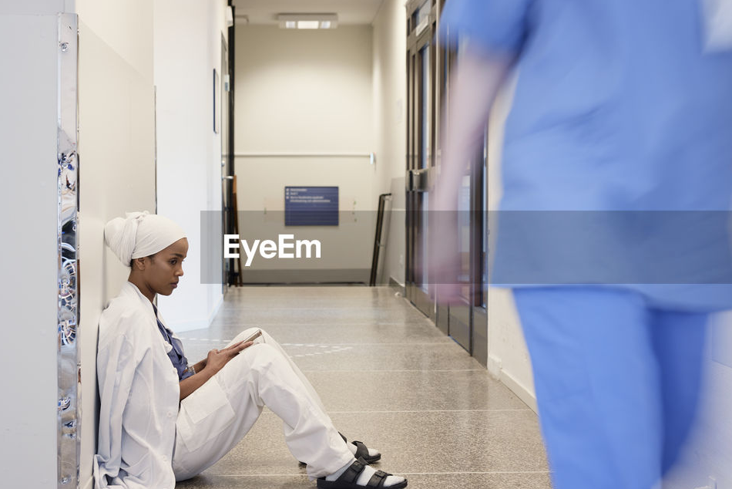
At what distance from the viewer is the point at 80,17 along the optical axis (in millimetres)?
2340

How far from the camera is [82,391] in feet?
7.72

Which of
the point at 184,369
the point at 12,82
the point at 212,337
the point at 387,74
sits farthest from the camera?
the point at 387,74

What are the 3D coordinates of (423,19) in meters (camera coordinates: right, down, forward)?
(0.45, -1.74, 6.89)

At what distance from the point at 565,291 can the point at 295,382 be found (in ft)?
5.08

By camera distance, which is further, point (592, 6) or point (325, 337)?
point (325, 337)

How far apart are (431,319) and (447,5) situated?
5.47 metres

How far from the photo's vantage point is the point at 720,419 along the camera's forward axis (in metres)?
2.01

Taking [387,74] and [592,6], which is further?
[387,74]

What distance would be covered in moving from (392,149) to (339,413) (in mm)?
5776

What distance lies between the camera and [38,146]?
2283 millimetres

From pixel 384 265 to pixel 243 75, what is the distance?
3240 mm

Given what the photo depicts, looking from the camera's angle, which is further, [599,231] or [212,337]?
[212,337]

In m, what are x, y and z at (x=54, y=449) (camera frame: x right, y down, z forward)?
(-0.82, 0.54, 2.31)

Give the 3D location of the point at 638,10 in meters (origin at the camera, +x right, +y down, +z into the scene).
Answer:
(0.32, -0.27, 1.04)

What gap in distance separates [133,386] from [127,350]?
0.10 metres

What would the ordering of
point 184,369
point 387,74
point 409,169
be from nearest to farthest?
point 184,369 → point 409,169 → point 387,74

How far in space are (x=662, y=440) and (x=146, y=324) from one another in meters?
1.75

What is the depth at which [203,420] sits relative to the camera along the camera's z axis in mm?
2533

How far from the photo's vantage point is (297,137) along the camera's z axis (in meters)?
11.7

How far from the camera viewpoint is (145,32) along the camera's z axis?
132 inches

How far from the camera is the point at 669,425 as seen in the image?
46.0 inches

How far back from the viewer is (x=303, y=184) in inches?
464
